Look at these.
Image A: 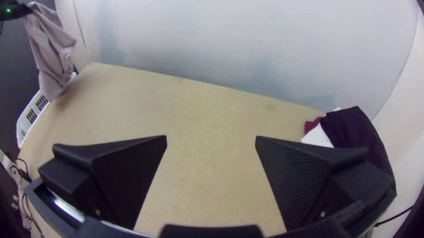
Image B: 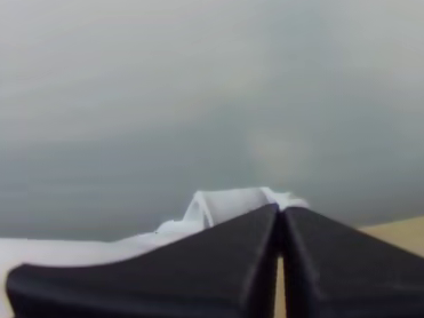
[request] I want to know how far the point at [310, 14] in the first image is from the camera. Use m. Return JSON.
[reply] {"answer_m": 0.327}
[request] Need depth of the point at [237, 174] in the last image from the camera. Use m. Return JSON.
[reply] {"answer_m": 0.428}
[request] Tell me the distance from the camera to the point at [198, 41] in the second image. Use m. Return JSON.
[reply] {"answer_m": 0.322}
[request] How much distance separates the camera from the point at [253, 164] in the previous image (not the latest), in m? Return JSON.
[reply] {"answer_m": 0.297}
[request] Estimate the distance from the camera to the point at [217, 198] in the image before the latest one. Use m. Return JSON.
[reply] {"answer_m": 0.246}
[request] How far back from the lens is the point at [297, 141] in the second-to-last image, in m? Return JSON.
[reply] {"answer_m": 0.332}
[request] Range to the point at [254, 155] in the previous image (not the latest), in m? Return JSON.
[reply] {"answer_m": 0.313}
